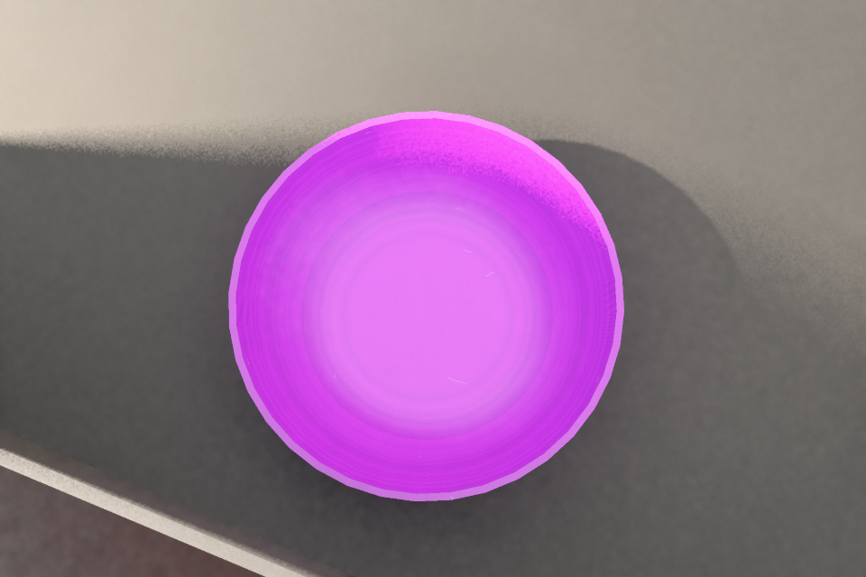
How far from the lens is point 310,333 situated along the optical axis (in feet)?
2.131

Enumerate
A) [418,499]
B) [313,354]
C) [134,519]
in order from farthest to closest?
1. [313,354]
2. [418,499]
3. [134,519]

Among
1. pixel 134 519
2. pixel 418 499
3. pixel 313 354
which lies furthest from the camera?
pixel 313 354

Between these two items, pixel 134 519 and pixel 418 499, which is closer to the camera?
pixel 134 519

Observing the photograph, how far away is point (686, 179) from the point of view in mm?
668

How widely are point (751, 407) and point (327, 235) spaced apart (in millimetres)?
198

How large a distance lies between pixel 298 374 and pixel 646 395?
0.150m

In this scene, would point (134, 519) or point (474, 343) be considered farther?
point (474, 343)

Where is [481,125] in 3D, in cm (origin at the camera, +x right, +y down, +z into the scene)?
(2.0, -6.8, 63.1)

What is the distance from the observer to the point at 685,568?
0.639m

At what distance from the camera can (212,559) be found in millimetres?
639

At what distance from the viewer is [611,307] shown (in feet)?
2.039

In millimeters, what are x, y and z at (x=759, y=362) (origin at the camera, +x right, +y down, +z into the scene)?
(141, 32, 654)

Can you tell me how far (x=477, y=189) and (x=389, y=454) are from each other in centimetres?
12.1

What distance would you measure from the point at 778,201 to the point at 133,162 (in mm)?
286

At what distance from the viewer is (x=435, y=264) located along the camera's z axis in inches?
25.94

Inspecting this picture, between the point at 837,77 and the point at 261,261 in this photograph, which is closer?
the point at 261,261

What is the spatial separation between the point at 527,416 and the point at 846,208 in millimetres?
171

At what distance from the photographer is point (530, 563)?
64.0cm

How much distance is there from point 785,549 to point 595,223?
161 millimetres

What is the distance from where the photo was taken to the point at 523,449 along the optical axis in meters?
0.620

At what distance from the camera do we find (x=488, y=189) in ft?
2.142

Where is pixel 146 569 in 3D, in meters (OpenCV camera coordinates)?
(-0.121, 0.119, 0.638)
